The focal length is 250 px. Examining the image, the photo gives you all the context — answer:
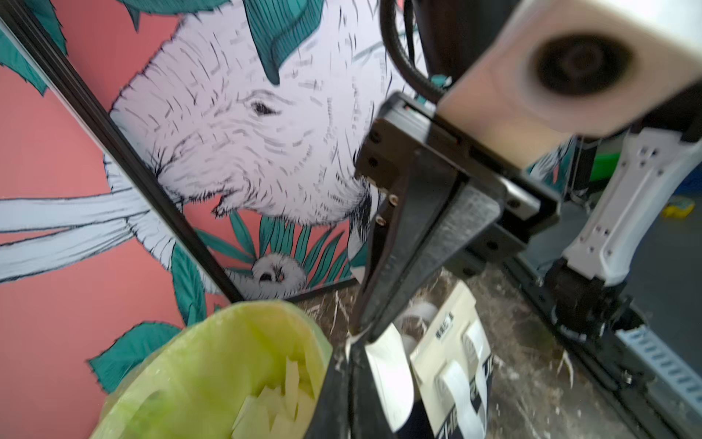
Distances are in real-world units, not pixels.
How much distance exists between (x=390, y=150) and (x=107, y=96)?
65.0cm

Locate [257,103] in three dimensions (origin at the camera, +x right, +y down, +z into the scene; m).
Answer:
(-0.194, -0.226, 0.502)

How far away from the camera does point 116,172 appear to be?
0.51 m

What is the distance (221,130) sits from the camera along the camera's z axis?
0.53 meters

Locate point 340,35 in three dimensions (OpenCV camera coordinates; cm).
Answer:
(-2.1, -32.0, 45.0)

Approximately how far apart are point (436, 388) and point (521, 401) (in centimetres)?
27.5

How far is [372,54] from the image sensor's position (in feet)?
1.55

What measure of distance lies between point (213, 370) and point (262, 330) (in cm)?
8.8

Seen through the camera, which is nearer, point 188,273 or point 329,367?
point 329,367

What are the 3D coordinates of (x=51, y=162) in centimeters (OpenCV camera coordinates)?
(-51.8, -9.3, 40.9)

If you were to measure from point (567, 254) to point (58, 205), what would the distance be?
33.48 inches

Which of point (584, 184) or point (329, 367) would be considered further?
point (584, 184)

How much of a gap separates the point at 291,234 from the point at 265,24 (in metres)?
0.44

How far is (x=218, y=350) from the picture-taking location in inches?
13.56

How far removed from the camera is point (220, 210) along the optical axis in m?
0.63

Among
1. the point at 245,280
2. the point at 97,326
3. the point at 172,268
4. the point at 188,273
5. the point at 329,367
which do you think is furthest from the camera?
the point at 245,280

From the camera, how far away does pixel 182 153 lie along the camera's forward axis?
54.4 centimetres

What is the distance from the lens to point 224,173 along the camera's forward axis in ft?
1.89

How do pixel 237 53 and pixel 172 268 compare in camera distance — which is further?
pixel 172 268

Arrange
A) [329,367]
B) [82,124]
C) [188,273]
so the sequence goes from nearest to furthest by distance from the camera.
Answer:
1. [329,367]
2. [82,124]
3. [188,273]

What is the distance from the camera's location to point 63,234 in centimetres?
40.2

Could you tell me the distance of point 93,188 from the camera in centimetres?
46.2

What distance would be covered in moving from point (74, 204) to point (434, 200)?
0.62m
